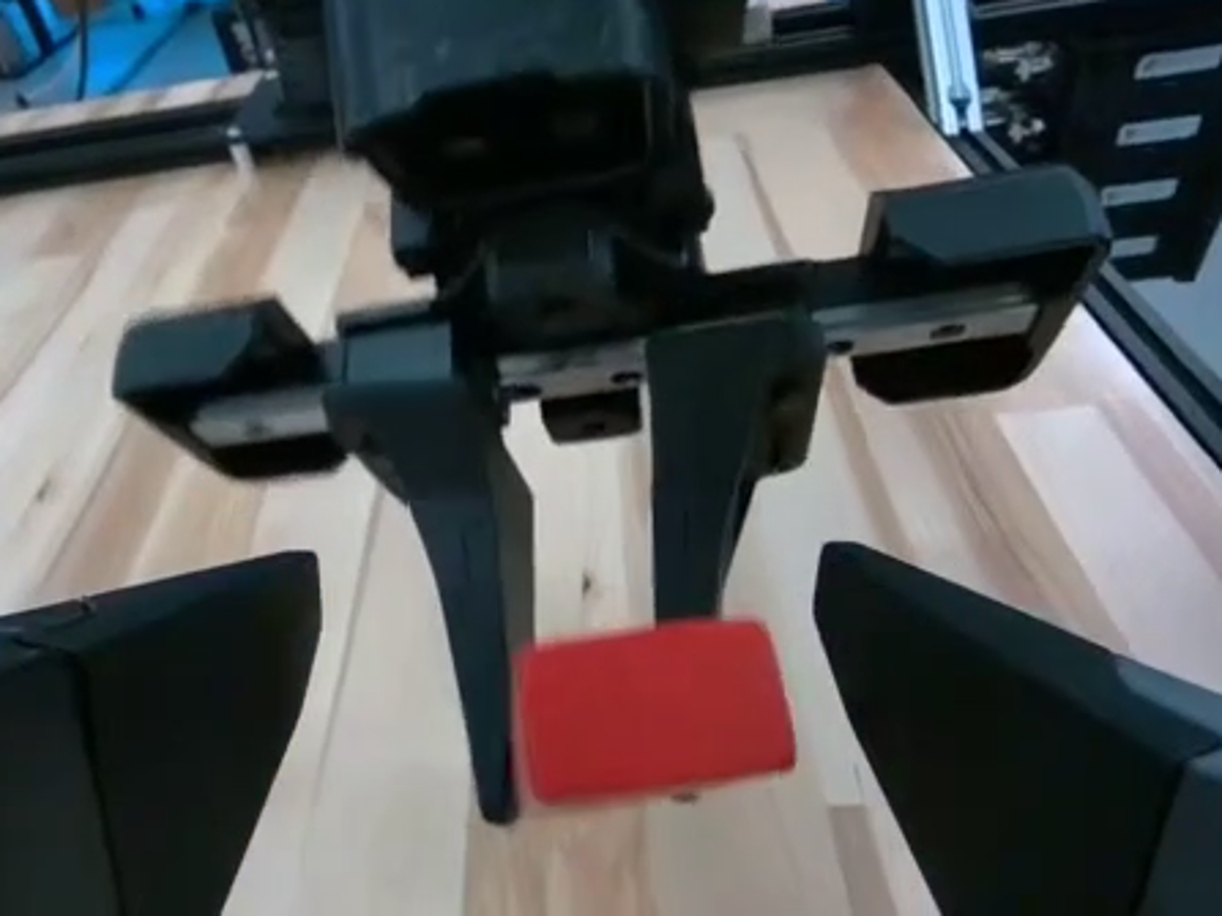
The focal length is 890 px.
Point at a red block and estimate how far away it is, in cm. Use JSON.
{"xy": [652, 706], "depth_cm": 8.3}
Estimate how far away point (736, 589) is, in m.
0.271
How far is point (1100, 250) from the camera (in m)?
0.141
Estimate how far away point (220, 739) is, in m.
0.080
